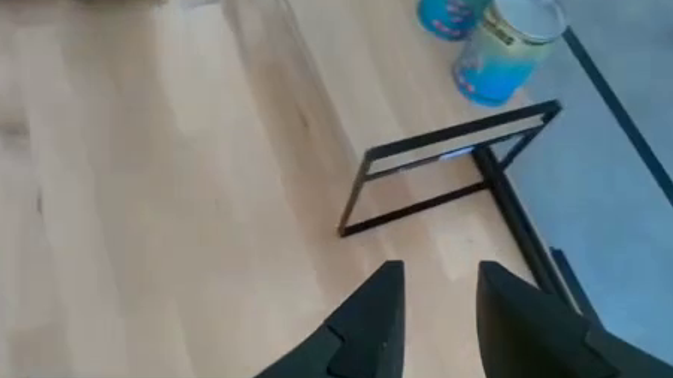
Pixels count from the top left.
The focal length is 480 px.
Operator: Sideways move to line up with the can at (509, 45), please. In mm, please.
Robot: right 92mm
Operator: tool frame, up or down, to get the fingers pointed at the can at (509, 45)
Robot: up
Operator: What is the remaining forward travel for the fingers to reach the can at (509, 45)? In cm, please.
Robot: ~32.6cm
